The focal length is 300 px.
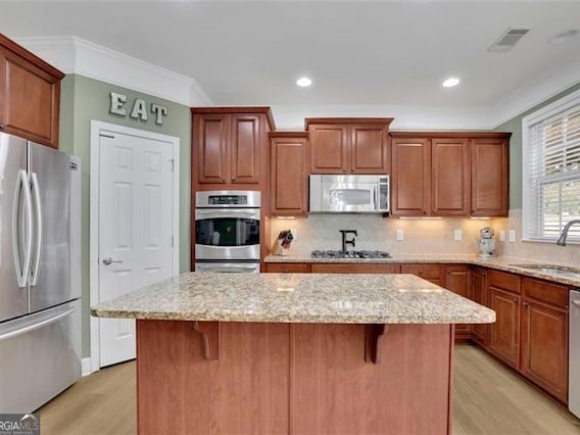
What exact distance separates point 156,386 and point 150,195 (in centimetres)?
200

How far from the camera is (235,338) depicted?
1.41 metres

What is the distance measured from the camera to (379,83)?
10.2ft

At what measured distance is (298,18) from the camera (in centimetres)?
219

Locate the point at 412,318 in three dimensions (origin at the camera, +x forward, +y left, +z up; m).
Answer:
(1.08, -0.46, -0.38)

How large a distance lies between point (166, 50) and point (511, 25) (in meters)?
2.80

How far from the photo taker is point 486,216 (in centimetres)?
351

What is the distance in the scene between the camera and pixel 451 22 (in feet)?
7.09

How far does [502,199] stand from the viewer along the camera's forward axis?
137 inches

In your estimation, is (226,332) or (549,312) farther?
(549,312)

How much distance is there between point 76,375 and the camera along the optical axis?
2448mm

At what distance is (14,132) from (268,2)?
2049mm

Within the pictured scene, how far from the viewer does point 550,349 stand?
211 centimetres

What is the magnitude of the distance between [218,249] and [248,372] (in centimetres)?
192

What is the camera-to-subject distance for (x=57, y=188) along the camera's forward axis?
7.47 ft

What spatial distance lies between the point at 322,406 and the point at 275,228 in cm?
266

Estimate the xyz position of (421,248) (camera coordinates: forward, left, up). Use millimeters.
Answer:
(3817, -1738, -412)

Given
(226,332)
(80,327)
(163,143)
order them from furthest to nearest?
(163,143), (80,327), (226,332)

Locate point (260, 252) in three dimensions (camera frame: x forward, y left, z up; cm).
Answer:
(321, 31, -38)

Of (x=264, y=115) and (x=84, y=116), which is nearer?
(x=84, y=116)

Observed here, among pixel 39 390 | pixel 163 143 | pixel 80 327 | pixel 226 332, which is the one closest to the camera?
pixel 226 332

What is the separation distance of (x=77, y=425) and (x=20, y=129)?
2123mm

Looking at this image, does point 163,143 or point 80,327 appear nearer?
point 80,327
